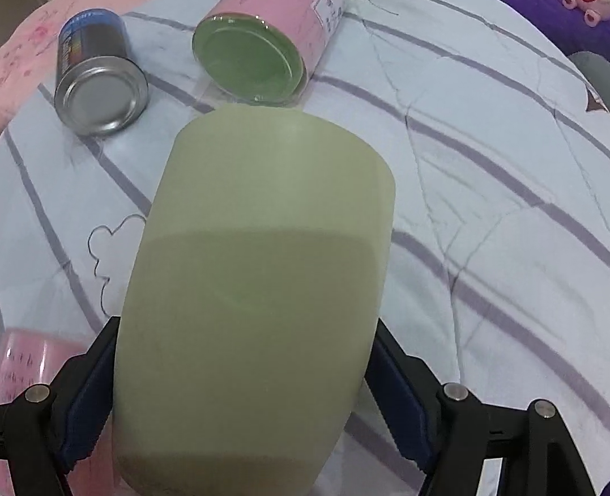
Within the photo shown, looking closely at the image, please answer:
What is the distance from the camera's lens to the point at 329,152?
90 mm

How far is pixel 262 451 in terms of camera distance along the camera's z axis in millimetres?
72

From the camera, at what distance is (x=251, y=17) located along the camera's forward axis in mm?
137

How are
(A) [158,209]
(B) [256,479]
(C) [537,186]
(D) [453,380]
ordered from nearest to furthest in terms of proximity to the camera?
(B) [256,479], (A) [158,209], (D) [453,380], (C) [537,186]

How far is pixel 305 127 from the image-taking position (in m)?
0.089

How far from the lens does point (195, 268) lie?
7.9 cm

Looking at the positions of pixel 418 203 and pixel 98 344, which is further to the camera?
pixel 418 203

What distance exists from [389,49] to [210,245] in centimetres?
18.7

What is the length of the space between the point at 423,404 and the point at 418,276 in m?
0.069

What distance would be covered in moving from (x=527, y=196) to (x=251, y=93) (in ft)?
0.515

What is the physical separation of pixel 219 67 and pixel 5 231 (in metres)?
0.201

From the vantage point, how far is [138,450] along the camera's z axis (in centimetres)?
7.1

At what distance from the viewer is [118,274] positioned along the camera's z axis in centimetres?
16.1

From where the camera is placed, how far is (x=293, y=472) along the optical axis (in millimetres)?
76

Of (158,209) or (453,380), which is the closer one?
(158,209)

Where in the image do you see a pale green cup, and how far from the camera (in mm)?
[262,297], 78 mm

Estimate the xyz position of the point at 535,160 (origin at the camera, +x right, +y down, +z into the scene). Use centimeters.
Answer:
(12.2, -4.2, 14.8)

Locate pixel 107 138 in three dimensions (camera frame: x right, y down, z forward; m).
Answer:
(-0.137, -0.077, 0.208)
